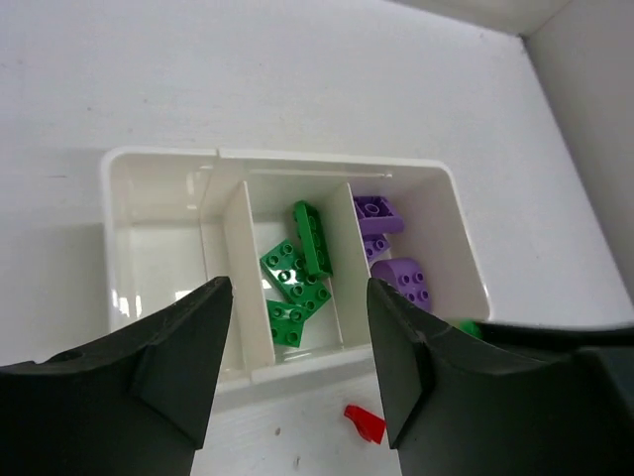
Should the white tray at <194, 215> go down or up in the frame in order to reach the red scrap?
down

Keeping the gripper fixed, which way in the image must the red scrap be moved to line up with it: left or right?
left

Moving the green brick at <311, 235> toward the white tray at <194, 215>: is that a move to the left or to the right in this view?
left

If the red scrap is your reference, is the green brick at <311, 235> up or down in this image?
up

